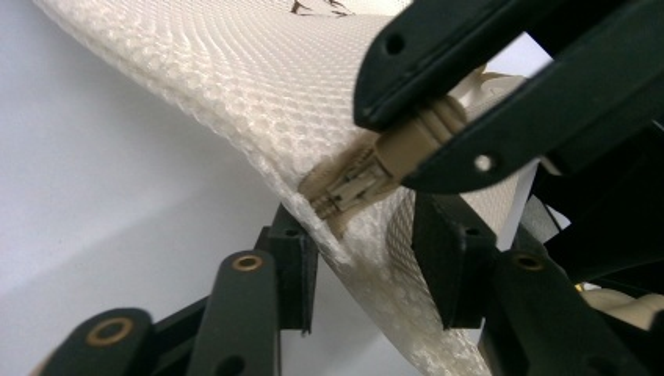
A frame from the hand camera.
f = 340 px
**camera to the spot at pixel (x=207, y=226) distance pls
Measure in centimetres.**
It's about 12.2 centimetres away.

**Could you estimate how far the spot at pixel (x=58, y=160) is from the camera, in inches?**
I'd estimate 4.3 inches.

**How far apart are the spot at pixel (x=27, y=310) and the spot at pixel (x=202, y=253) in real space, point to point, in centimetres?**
Roughly 4.6 centimetres.

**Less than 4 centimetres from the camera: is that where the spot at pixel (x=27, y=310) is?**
Nope

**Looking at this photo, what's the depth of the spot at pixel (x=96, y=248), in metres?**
0.102 metres, roughly.

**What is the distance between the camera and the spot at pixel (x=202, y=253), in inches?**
Maybe 4.6 inches.

